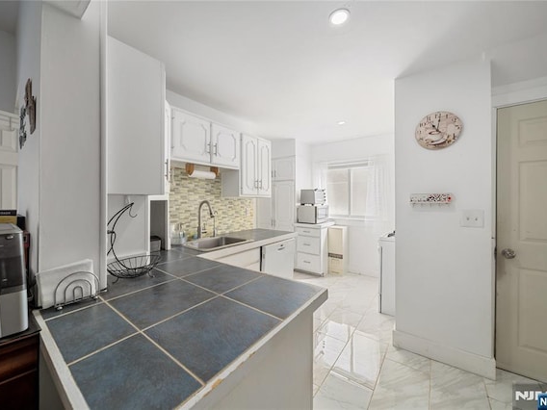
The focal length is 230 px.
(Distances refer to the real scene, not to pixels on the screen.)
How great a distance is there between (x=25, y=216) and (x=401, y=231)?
2596 mm

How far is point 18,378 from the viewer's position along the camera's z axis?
673 millimetres

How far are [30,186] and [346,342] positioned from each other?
2.58m

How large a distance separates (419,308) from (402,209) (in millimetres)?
872

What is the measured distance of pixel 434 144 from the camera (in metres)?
1.92

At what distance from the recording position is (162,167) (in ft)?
4.57

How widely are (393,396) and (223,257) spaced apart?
1579 millimetres

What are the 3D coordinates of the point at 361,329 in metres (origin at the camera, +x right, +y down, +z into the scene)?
(0.92, 1.32, 2.42)

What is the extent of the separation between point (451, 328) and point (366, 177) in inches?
109

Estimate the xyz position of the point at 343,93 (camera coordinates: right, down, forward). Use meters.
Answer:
(0.73, -1.18, 2.41)

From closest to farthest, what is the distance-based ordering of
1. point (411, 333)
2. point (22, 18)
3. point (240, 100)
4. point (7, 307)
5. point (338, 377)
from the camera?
point (7, 307)
point (22, 18)
point (338, 377)
point (411, 333)
point (240, 100)

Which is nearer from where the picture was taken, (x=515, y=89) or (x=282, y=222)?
(x=515, y=89)

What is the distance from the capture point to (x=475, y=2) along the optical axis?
1.31 m

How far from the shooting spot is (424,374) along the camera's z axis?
1787 millimetres

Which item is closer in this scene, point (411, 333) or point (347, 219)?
point (411, 333)

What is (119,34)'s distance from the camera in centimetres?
152

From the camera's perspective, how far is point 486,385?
5.58ft

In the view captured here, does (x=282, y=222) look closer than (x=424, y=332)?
No

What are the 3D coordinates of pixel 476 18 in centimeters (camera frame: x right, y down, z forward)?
(124, -114, 143)

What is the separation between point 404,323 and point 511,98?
2.07 meters

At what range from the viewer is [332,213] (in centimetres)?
460

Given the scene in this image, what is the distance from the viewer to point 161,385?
1.67 feet

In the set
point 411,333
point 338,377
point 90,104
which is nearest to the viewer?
point 90,104
